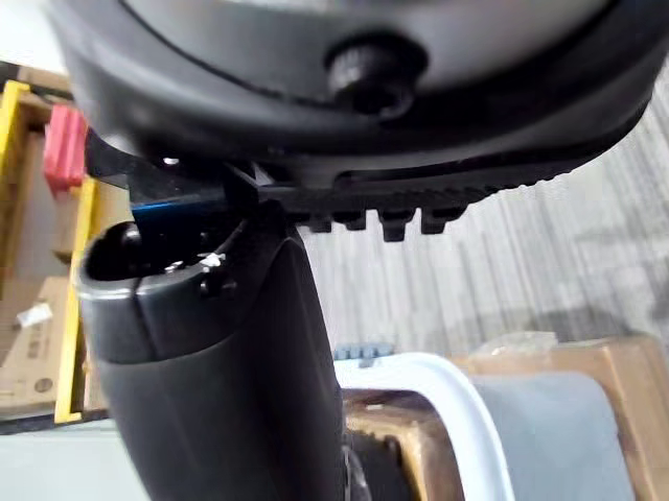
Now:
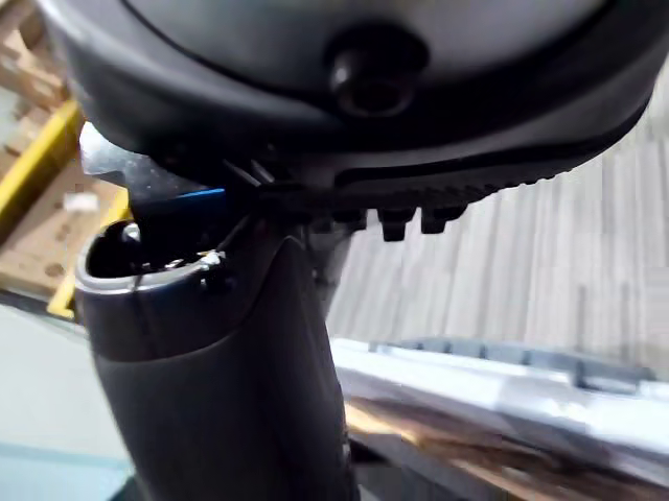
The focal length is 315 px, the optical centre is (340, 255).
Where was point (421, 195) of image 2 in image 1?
on the gripper
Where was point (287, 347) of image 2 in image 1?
on the gripper
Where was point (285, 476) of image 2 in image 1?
on the gripper
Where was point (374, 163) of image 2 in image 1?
on the gripper
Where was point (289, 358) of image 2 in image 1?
on the gripper
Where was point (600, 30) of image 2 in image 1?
on the gripper
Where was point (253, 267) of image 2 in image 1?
on the gripper
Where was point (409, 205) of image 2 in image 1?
on the gripper
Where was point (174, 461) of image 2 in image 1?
on the gripper
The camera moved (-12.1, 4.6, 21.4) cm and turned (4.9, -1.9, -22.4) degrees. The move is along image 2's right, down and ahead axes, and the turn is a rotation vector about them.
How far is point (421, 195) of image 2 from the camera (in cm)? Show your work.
Same point in image 1: it moves with the camera, so can't triangulate
Depth by eye ≈ 7.1 cm
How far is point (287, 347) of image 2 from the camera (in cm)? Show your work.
Same point in image 1: it moves with the camera, so can't triangulate
Depth by eye ≈ 6.5 cm
